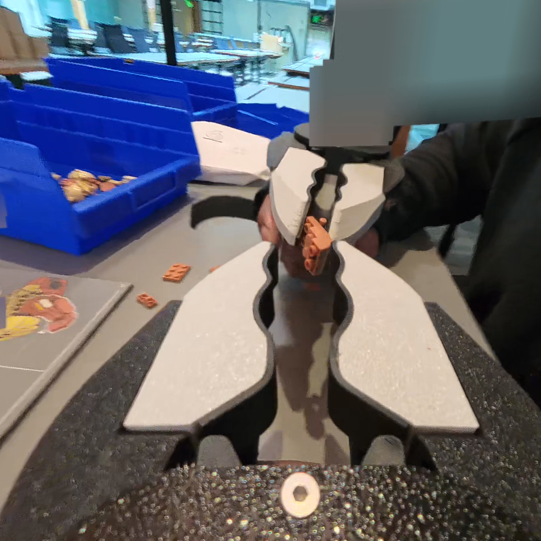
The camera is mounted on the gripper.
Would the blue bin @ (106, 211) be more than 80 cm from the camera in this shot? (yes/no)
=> No.
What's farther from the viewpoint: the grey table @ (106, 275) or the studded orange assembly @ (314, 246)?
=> The grey table.
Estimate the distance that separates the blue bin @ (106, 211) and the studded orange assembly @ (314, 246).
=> 24.4 cm.
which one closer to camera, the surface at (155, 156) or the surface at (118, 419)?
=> The surface at (118, 419).
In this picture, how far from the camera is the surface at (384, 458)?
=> 5.4 cm.
